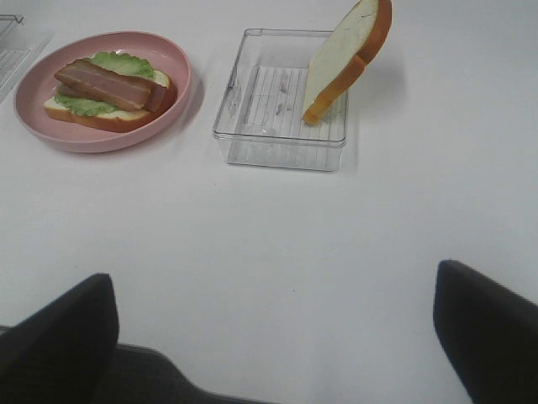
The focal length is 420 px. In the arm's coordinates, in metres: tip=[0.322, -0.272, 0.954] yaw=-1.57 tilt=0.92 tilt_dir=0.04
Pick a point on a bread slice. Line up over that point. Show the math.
Bread slice: pixel (356, 41)
Where the gripper would land: (279, 389)
Gap right in the image ≈ 0.083 m
Gap up in the image ≈ 0.300 m
Image right, in the arm's axes = (cos(yaw), sin(yaw)) = (cos(-1.57), sin(-1.57)) = (0.001, -1.000)
Image up, in the arm's axes = (-sin(yaw), cos(yaw)) = (1.000, 0.001)
Move = gap right * image right + gap up * image up = 0.083 * (0.001, -1.000) + 0.300 * (1.000, 0.001) = (0.300, -0.083) m
New position = tip + move = (0.322, -0.272) + (0.300, -0.083) = (0.622, -0.355) m
Length of the move = sqrt(0.300^2 + (-0.083)^2) = 0.311 m
Lined up before moving (within 0.02 m)? 0.311 >= 0.02, so no
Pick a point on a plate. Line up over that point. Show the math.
Plate: pixel (68, 136)
Where the gripper would land: (279, 389)
Gap right in the image ≈ -0.233 m
Gap up in the image ≈ 0.266 m
Image right, in the arm's axes = (cos(yaw), sin(yaw)) = (cos(-1.57), sin(-1.57)) = (0.001, -1.000)
Image up, in the arm's axes = (-sin(yaw), cos(yaw)) = (1.000, 0.001)
Move = gap right * image right + gap up * image up = -0.233 * (0.001, -1.000) + 0.266 * (1.000, 0.001) = (0.266, 0.233) m
New position = tip + move = (0.322, -0.272) + (0.266, 0.233) = (0.588, -0.039) m
Length of the move = sqrt(0.266^2 + 0.233^2) = 0.354 m
Lined up before moving (within 0.02 m)? 0.354 >= 0.02, so no
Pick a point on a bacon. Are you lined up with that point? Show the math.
Bacon: pixel (131, 93)
Where the gripper would land: (279, 389)
Gap right in the image ≈ -0.157 m
Gap up in the image ≈ 0.301 m
Image right, in the arm's axes = (cos(yaw), sin(yaw)) = (cos(-1.57), sin(-1.57)) = (0.001, -1.000)
Image up, in the arm's axes = (-sin(yaw), cos(yaw)) = (1.000, 0.001)
Move = gap right * image right + gap up * image up = -0.157 * (0.001, -1.000) + 0.301 * (1.000, 0.001) = (0.301, 0.157) m
New position = tip + move = (0.322, -0.272) + (0.301, 0.157) = (0.623, -0.115) m
Length of the move = sqrt(0.301^2 + 0.157^2) = 0.339 m
Lined up (within 0.02 m)? 0.339 >= 0.02, so no
